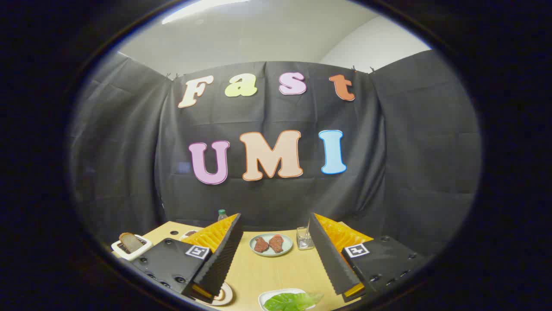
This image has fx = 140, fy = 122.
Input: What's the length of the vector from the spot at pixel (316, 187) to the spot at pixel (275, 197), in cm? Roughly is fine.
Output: Somewhere around 25 centimetres.
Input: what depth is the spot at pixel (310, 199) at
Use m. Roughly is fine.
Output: I'd say 0.80 metres.
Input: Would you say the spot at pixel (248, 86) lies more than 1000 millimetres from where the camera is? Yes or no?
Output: No.
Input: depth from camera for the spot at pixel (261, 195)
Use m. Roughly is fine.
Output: Roughly 0.79 metres.
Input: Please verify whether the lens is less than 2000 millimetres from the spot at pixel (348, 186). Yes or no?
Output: Yes.
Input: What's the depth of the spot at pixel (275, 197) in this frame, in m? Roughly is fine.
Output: I'd say 0.79 metres.
